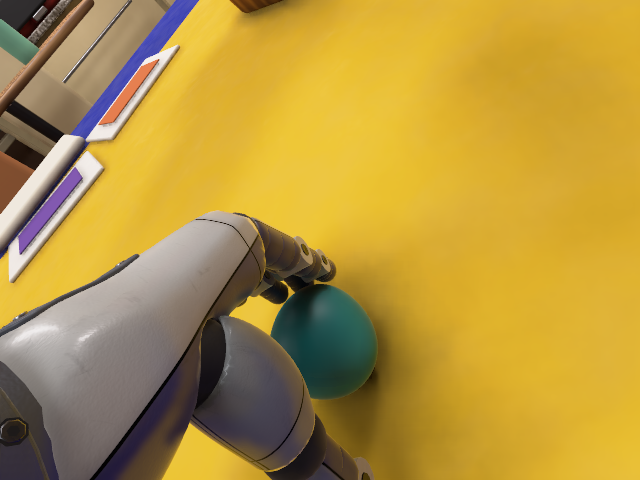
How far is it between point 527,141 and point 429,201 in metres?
0.066

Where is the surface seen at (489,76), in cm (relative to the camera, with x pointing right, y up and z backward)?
(12.2, 11.7, -27.1)

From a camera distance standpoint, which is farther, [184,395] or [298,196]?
[298,196]

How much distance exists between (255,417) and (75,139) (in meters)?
1.013

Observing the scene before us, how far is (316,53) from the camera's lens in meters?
0.445

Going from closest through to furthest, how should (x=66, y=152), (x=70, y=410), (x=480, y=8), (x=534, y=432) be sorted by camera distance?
(x=70, y=410)
(x=534, y=432)
(x=480, y=8)
(x=66, y=152)

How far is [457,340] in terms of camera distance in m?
0.194

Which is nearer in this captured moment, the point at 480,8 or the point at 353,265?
the point at 353,265

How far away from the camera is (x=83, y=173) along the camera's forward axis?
74.0cm

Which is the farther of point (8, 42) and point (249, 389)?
point (8, 42)

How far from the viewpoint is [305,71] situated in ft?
1.438

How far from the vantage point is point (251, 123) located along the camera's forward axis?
45.1 cm

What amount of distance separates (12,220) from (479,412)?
1.023 metres

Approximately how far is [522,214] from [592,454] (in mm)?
115

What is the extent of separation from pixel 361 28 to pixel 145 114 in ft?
1.631

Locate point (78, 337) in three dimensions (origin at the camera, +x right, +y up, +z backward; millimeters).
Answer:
(-45, -18, -70)

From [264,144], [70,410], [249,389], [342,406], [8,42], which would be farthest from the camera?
[8,42]

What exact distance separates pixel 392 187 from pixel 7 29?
211.7cm

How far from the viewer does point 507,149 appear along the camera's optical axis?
0.233m

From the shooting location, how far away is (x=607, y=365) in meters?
0.155

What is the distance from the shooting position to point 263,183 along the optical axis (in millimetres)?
371

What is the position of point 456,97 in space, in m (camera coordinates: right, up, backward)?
(0.101, 0.105, -0.280)

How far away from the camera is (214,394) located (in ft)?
0.299
